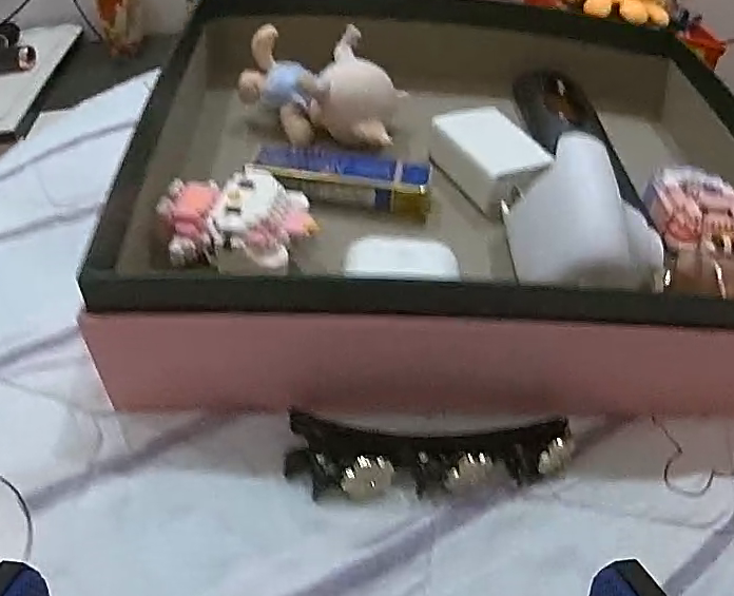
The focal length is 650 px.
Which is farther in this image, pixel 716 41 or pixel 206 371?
pixel 716 41

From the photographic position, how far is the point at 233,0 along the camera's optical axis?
12.91 inches

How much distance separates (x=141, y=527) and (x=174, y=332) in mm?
58

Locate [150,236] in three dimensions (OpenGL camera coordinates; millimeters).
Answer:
(-79, 24, -230)

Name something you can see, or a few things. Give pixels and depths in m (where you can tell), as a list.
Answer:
- white earbud case (399, 261)
- pig doll (330, 92): 0.285 m
- blue tin (346, 181): 0.267 m

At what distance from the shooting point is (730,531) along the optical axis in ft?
0.608

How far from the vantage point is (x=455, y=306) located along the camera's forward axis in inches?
6.97

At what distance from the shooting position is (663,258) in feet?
0.712

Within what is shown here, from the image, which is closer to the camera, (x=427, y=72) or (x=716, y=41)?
(x=427, y=72)

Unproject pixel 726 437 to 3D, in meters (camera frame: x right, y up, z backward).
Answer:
(0.135, -0.047, -0.212)

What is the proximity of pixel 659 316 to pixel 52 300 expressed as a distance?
0.215 meters

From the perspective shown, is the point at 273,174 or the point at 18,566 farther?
the point at 273,174

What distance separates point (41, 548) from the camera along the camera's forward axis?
0.535 feet

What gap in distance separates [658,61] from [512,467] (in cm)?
28.7

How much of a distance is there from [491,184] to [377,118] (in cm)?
6.4

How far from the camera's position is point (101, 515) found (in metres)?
0.173

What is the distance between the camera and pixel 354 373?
0.194 meters

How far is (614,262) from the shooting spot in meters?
0.211
